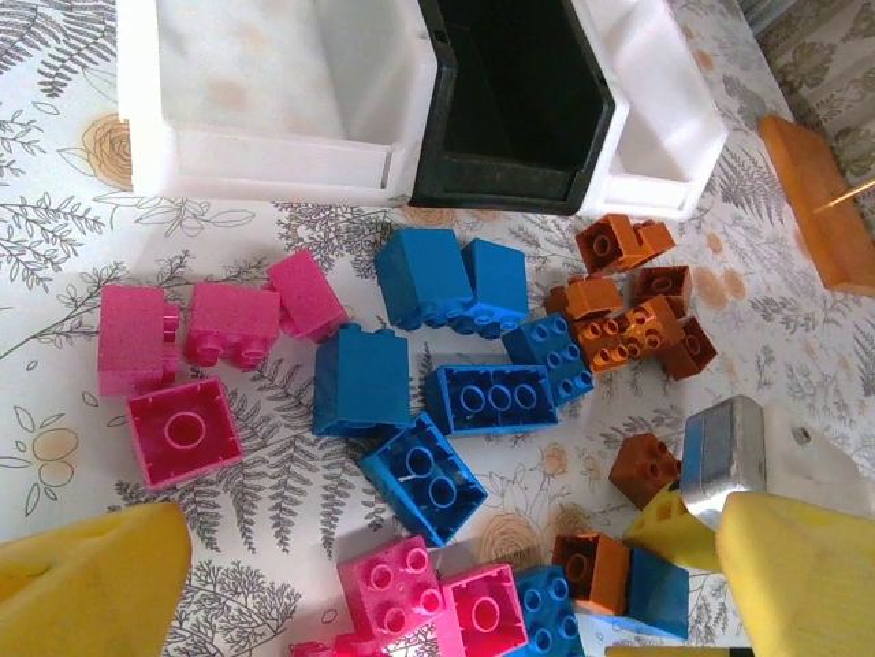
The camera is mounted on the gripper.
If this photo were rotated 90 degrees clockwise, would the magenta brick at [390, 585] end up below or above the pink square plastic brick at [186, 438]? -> below
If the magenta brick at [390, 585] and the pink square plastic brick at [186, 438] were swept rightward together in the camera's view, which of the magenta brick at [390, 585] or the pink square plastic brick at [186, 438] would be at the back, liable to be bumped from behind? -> the pink square plastic brick
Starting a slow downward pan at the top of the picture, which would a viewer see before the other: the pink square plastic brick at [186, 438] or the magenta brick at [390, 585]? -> the pink square plastic brick
